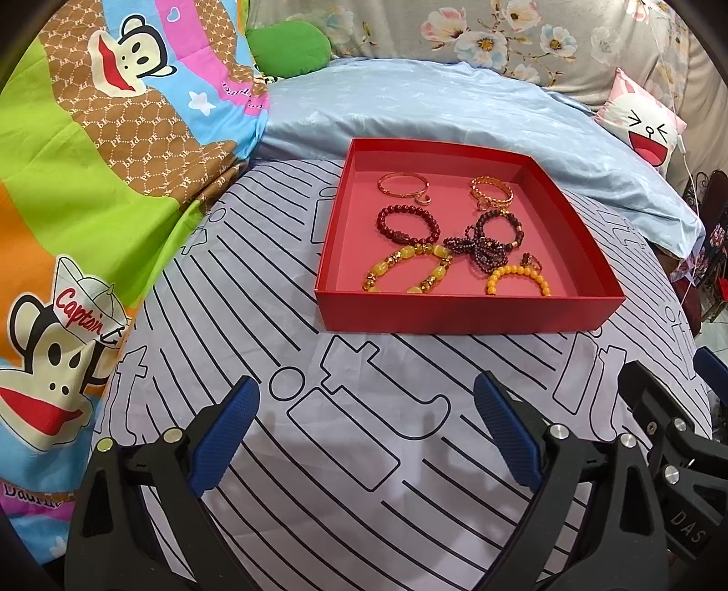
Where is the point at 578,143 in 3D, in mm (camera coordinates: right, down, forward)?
(478, -338, 416)

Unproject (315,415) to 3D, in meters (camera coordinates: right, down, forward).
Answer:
(-0.032, 0.078, 0.167)

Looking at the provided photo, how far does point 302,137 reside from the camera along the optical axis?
417 millimetres

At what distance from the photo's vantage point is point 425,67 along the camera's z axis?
29.56 inches

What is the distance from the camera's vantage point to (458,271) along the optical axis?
0.771 ft

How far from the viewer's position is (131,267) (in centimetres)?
24.0

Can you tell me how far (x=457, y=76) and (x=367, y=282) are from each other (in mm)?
966

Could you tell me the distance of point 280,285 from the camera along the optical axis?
23.2 cm

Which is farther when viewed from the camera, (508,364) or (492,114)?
(492,114)

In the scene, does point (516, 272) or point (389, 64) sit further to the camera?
point (389, 64)

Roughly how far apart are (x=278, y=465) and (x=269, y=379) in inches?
2.41

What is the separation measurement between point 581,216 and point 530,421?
368mm

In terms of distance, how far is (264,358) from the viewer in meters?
0.192

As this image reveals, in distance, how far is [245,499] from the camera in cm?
13.1

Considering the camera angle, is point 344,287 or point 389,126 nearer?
point 344,287

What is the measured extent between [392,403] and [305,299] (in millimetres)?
107

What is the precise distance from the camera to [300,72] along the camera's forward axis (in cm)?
73.5

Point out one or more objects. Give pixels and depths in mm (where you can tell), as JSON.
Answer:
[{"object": "chunky yellow bead bracelet", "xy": [404, 271]}, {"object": "dark brown bead bracelet", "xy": [500, 227]}, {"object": "thin gold bangle", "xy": [403, 184]}, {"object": "dark red bead bracelet", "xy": [406, 224]}, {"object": "pale lilac cloth", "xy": [364, 455], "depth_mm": 152}, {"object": "round orange bead bracelet", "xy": [518, 280]}]
